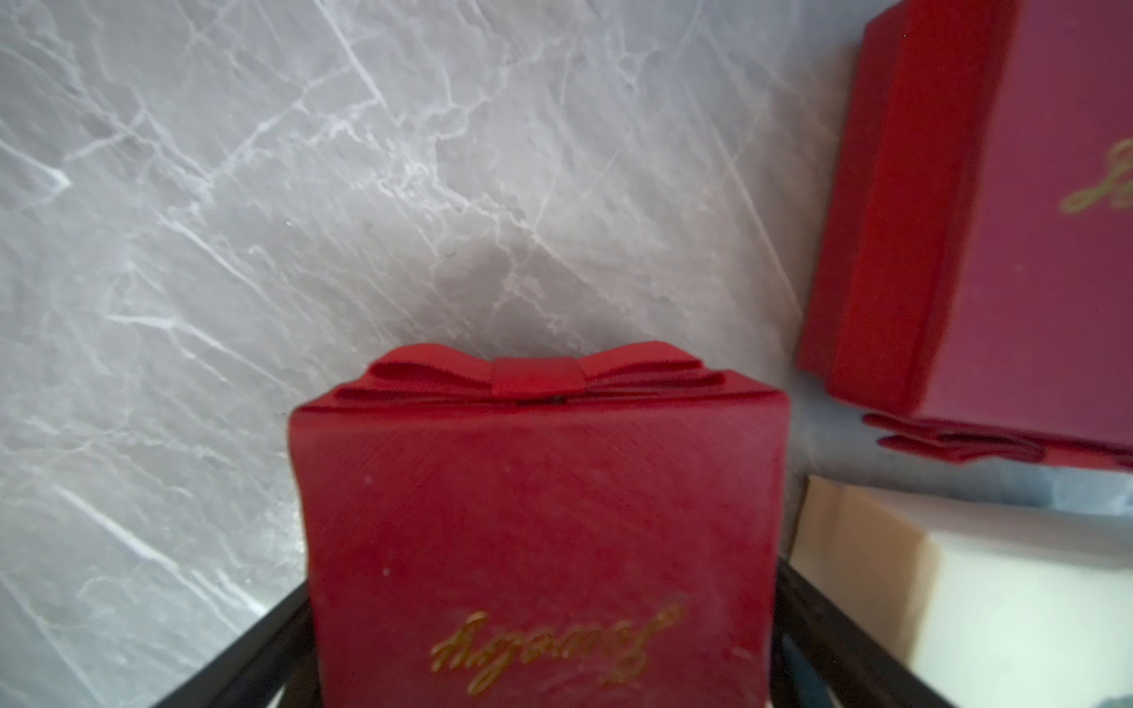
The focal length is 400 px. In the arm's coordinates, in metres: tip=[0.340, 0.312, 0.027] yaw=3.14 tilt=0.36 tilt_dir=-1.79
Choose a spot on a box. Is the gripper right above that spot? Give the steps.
Box: pixel (539, 520)
Going straight down, the gripper lands at: (557, 571)
Gap right in the image ≈ -0.006 m
Gap up in the image ≈ 0.026 m
Image right, in the arm's axes = (cos(yaw), sin(yaw)) = (cos(3.14), sin(3.14)) = (-1.000, 0.002)
Image up, in the arm's axes = (-sin(yaw), cos(yaw)) = (-0.002, -1.000)
Move = gap right · image right + gap up · image up = -0.006 · (-1.000, 0.002) + 0.026 · (-0.002, -1.000) = (0.006, -0.026) m
Goal = tip + move = (0.340, 0.312) + (0.006, -0.026) = (0.346, 0.286) m
Distance to move = √(0.006² + (-0.026)²) = 0.027 m
Lined up (within 0.02 m)? 0.027 ≥ 0.02, so no
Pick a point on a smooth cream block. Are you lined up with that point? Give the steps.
Smooth cream block: pixel (982, 583)
Going straight down, the gripper lands at: (557, 571)
Gap right in the image ≈ 0.080 m
Gap up in the image ≈ 0.011 m, after correcting for the viewing angle (in raw pixels, the point is below the landing spot)
Image right, in the arm's axes = (cos(yaw), sin(yaw)) = (cos(3.14), sin(3.14)) = (-1.000, 0.002)
Image up, in the arm's axes = (-sin(yaw), cos(yaw)) = (-0.002, -1.000)
Move = gap right · image right + gap up · image up = 0.080 · (-1.000, 0.002) + 0.011 · (-0.002, -1.000) = (-0.080, -0.011) m
Goal = tip + move = (0.340, 0.312) + (-0.080, -0.011) = (0.260, 0.301) m
Distance to move = √((-0.080)² + (-0.011)²) = 0.081 m
Lined up (within 0.02 m)? 0.081 ≥ 0.02, so no
